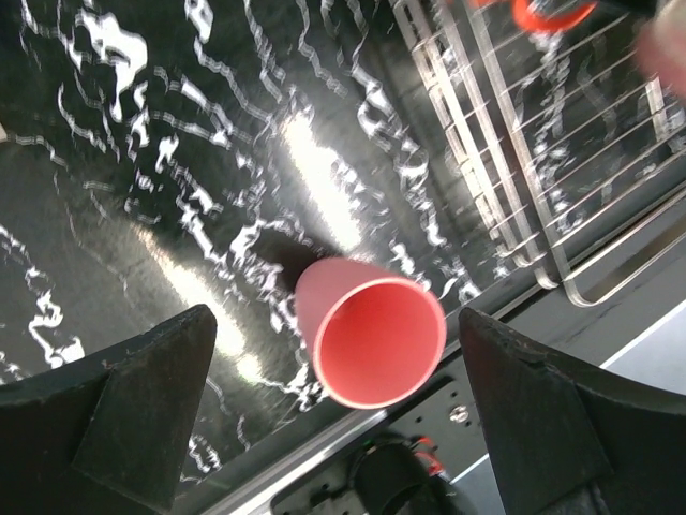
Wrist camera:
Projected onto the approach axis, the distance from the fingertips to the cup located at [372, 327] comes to 7 cm.
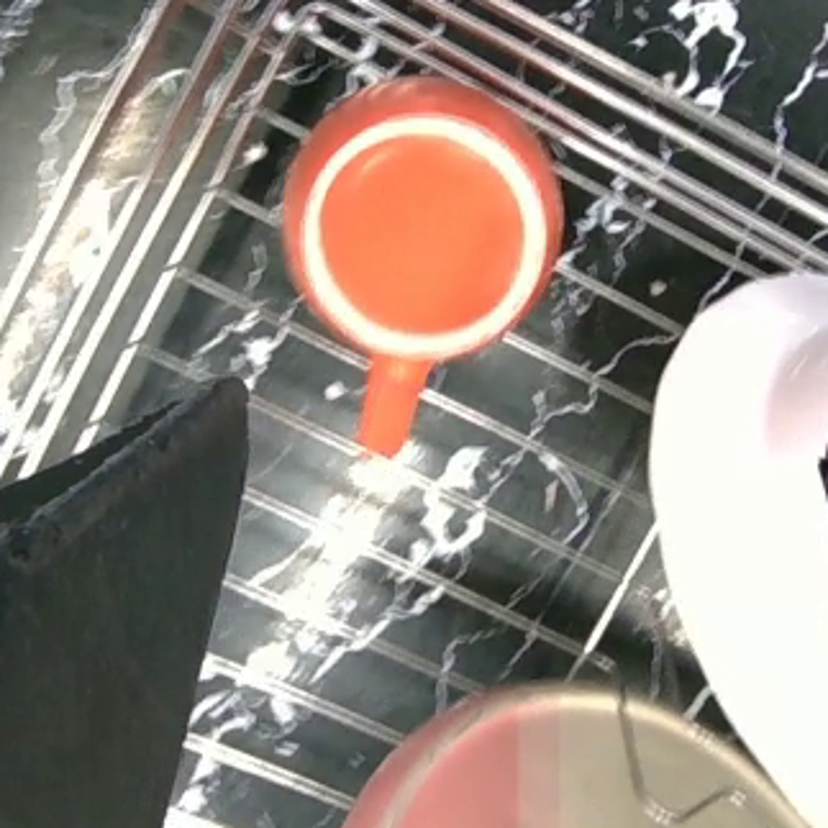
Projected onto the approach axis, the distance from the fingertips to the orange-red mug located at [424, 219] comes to 8 cm.
